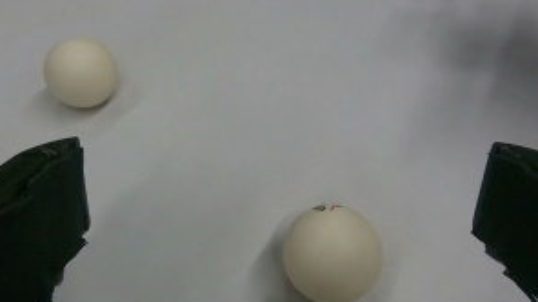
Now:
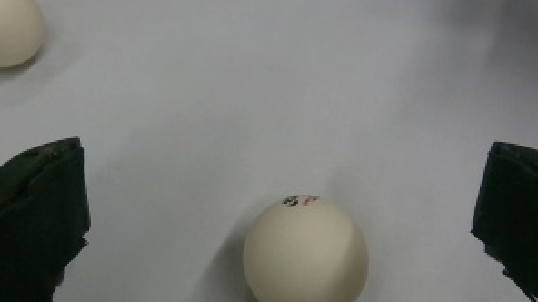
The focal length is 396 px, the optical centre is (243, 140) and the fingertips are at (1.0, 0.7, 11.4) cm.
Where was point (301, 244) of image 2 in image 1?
[329, 238]
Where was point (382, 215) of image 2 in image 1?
[396, 226]
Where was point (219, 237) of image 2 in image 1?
[262, 240]
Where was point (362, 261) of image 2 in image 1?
[377, 254]
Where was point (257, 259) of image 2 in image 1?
[293, 253]
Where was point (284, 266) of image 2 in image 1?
[316, 255]
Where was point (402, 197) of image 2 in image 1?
[413, 211]
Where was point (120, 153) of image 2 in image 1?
[176, 175]
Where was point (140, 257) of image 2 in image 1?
[197, 256]
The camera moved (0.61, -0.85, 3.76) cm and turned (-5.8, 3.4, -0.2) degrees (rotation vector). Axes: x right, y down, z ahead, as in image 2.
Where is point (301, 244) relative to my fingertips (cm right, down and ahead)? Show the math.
Match in image 1: (329, 238)
Lens distortion: small
With the camera's turn undone = (329, 238) rotated by (5.8, -3.4, 0.2) degrees = (303, 196)
Disparity in y = 196 - 244 = -48 px
Pixels from centre = 196 - 140 = 56 px
Depth = (focal length * move down - pixels from centre * move ahead) / disparity = (396 * (-0.85) - 56 * 3.76) / (-48) = (-336.6 - 210.56) / (-48) = -547.16 / (-48) = 11.4 cm
Right of the camera = (x - centre x) * depth / focal length = (301 - 243) * 11.4 / 396 = 1.7 cm
Down from the camera = (y - centre y) * depth / focal length = (244 - 140) * 11.4 / 396 = 3.0 cm
From the fingertips = (right, down, depth) - fingertips = (1.7, 3.0, 11.4) - (1.0, 0.7, 11.4) = (0.7, 2.3, 0.0) cm
Would the fingertips close on that exact spot? no
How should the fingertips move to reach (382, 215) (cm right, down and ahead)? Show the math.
Match in image 1: (396, 226)
Lens distortion: small
With the camera's turn undone = (396, 226) rotated by (5.8, -3.4, 0.2) degrees = (367, 184)
Disparity in y = 184 - 215 = -31 px
Pixels from centre = 184 - 140 = 44 px
Depth = (focal length * move down - pixels from centre * move ahead) / disparity = (396 * (-0.85) - 44 * 3.76) / (-31) = (-336.6 - 165.44) / (-31) = -502.04 / (-31) = 16.2 cm
Right of the camera = (x - centre x) * depth / focal length = (382 - 243) * 16.2 / 396 = 5.7 cm
Down from the camera = (y - centre y) * depth / focal length = (215 - 140) * 16.2 / 396 = 3.1 cm
From the fingertips = (right, down, depth) - fingertips = (5.7, 3.1, 16.2) - (1.0, 0.7, 11.4) = (4.7, 2.4, 4.8) cm
Would the fingertips close on that exact spot? no
